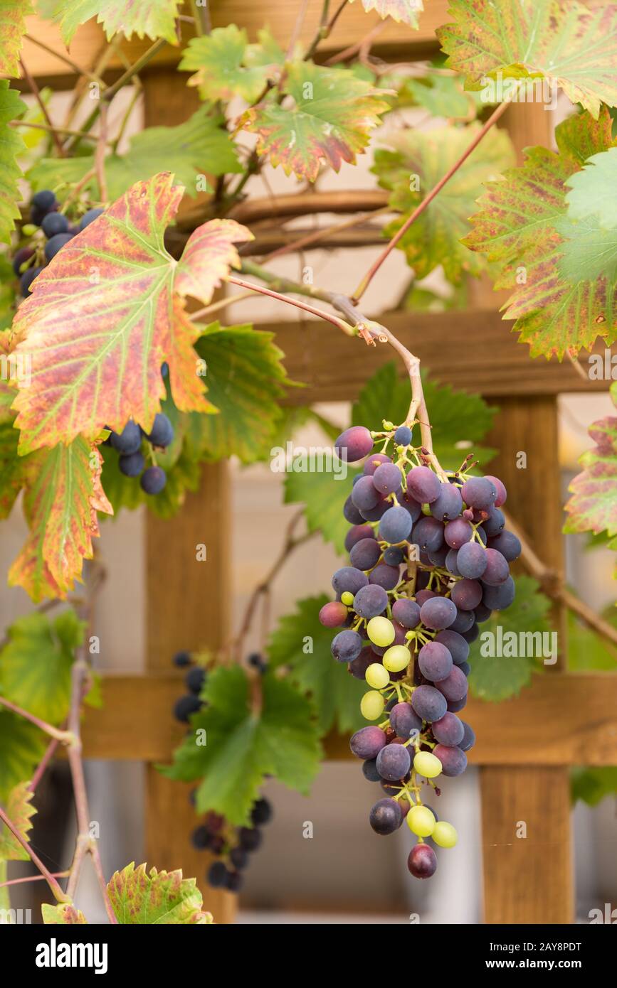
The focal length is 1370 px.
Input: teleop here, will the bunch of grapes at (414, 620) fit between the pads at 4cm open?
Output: no
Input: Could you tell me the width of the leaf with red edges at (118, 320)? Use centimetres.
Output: 9.1
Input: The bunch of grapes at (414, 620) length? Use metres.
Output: 0.188
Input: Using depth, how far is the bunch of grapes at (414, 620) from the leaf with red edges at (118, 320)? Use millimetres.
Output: 182
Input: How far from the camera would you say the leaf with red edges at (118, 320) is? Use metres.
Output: 0.594
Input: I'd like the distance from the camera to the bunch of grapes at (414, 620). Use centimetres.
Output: 57.4
